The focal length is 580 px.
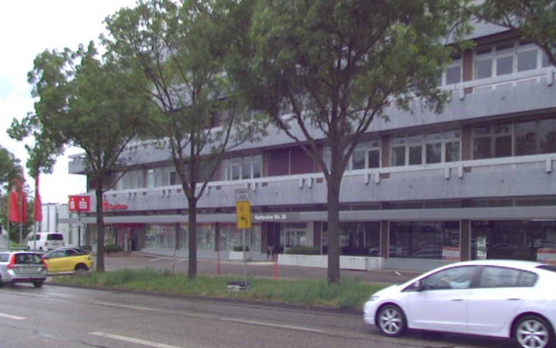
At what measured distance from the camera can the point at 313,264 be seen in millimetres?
32458

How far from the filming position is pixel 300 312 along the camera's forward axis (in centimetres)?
1566

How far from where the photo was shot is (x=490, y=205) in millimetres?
31414

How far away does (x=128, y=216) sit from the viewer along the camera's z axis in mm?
52453

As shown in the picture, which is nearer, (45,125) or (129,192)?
(45,125)

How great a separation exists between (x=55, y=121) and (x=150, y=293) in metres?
8.03

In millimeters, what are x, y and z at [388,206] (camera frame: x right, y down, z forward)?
(6406, 1875, 33489)

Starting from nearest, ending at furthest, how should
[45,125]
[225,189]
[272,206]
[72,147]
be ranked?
1. [45,125]
2. [72,147]
3. [272,206]
4. [225,189]

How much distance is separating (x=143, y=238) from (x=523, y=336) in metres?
44.8

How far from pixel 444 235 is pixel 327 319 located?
29354 mm

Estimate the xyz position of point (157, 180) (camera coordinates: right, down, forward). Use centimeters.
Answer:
(-1044, 58, 5051)

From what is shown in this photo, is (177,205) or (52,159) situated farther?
(177,205)

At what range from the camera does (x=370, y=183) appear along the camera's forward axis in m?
32.8

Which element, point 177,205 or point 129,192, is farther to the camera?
point 129,192

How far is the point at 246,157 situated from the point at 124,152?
14338 mm

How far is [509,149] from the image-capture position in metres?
34.4

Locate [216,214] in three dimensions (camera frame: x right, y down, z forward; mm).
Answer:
(-4696, 3020, 44143)

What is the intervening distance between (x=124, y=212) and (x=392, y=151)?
86.3ft

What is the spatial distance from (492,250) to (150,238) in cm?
2813

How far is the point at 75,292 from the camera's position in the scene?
23.8 meters

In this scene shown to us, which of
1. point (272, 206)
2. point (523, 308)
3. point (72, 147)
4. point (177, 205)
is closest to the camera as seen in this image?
point (523, 308)

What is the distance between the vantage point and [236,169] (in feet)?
141

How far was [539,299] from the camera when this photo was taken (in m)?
8.63
